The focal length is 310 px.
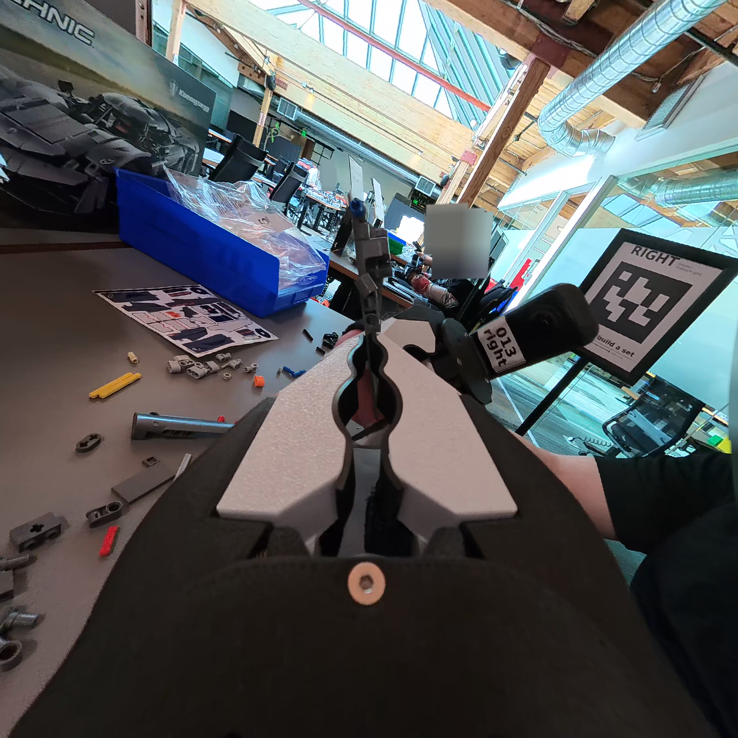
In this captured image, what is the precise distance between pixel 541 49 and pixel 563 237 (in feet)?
5.94

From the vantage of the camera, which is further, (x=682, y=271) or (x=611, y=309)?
(x=611, y=309)

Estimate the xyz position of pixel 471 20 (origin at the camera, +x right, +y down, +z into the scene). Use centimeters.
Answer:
(101.2, -345.5, 307.0)

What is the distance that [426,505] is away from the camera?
6.6 centimetres

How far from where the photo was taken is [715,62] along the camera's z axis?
101.00 inches

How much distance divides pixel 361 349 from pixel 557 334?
0.16m

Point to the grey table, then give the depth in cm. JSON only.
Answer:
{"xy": [60, 359], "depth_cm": 26.0}

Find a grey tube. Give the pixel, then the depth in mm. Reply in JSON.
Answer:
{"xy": [175, 426], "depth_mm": 240}

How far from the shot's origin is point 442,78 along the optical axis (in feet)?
16.16

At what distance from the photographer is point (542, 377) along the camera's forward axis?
428.1 cm

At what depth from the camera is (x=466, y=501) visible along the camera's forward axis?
0.07 metres

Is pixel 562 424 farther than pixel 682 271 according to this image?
Yes

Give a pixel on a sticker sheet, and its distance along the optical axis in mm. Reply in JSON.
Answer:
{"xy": [184, 315], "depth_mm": 396}

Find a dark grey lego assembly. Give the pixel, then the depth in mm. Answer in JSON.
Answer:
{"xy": [372, 275], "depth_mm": 140}

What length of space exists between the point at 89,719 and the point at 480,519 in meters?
0.06

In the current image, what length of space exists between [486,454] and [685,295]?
3.031 ft

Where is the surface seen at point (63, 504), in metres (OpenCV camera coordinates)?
(-0.176, 0.078, 0.178)

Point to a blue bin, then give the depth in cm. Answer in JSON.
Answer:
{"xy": [208, 248], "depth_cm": 45.9}

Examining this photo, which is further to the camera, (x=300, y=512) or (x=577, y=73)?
(x=577, y=73)

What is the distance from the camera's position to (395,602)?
0.155 feet

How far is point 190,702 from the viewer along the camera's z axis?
0.126 ft

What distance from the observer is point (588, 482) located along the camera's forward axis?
1.436 feet
